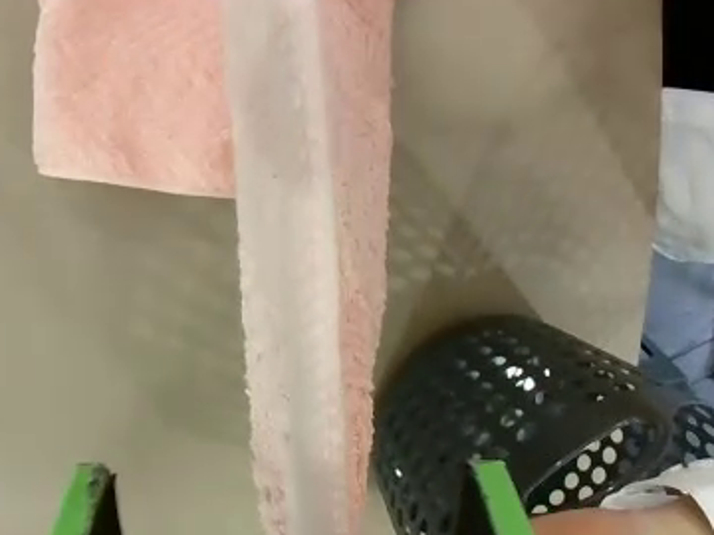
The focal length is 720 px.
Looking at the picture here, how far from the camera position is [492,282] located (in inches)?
21.71

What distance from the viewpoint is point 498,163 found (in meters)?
0.520

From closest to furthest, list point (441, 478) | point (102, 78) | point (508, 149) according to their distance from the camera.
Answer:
point (102, 78) < point (441, 478) < point (508, 149)

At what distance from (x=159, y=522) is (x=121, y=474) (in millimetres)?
56

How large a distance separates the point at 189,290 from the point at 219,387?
3.12 inches

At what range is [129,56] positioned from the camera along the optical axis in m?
0.384

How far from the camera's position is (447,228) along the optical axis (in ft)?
1.718

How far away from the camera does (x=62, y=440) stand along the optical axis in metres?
0.481

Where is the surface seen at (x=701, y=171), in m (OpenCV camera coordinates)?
(0.284, -0.080, 0.541)

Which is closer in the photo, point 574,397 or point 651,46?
point 574,397

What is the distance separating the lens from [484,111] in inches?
19.83

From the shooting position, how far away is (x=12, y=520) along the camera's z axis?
489 mm

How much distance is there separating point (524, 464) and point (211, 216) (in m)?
0.252

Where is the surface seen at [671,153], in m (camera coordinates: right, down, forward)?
(0.267, -0.097, 0.562)

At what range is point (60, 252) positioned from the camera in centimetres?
44.0

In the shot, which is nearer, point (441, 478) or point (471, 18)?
point (441, 478)

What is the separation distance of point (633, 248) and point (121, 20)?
1.454 feet

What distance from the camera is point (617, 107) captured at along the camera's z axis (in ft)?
1.767

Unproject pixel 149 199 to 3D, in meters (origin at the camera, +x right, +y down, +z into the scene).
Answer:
(-0.133, -0.045, 0.449)

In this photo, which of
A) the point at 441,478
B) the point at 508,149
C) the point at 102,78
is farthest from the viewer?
the point at 508,149

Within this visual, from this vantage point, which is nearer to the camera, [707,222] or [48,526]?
[48,526]

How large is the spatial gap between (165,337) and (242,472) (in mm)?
133

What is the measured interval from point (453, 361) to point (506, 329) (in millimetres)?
47
